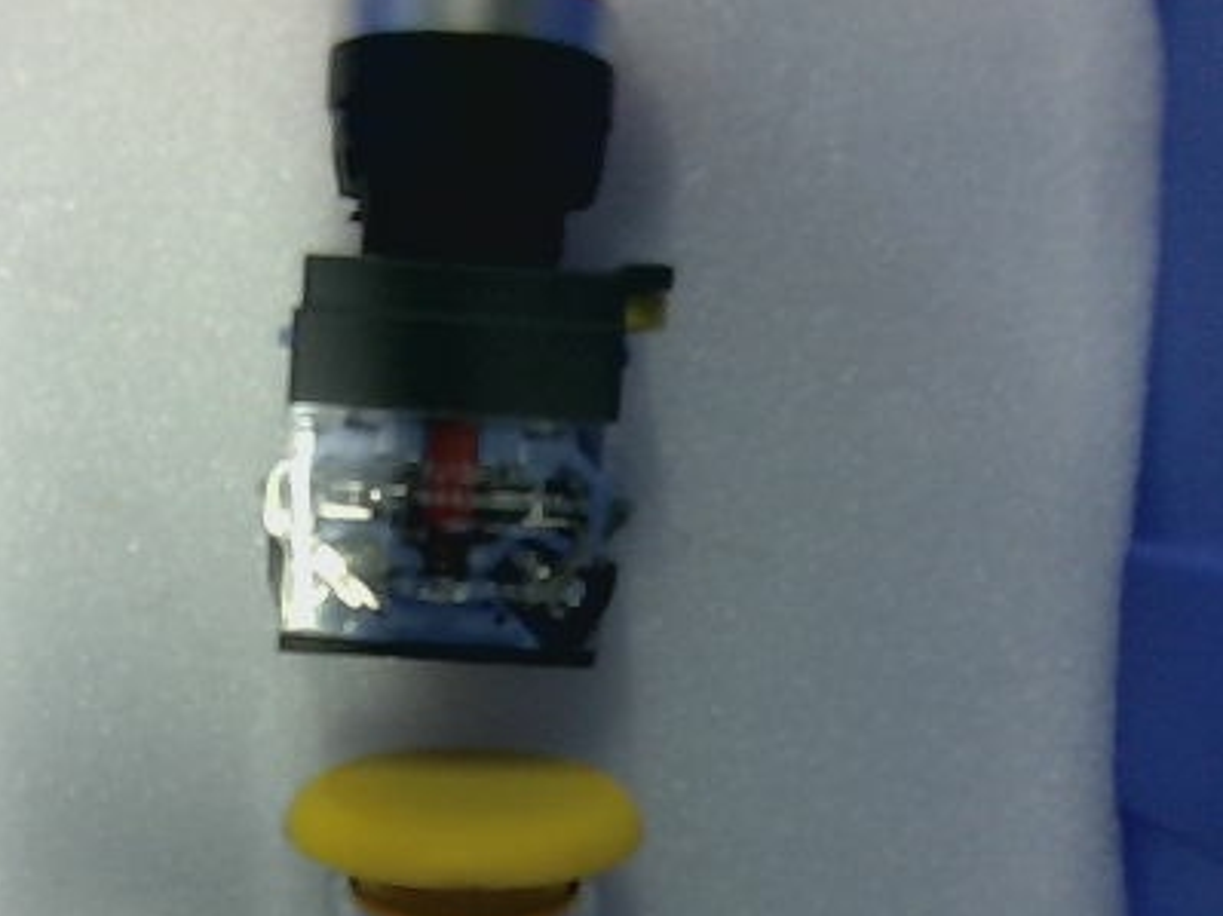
The camera sees the yellow cap at a depth of 6.1 inches.
Along its longest axis, the yellow cap measures 1.6 inches.
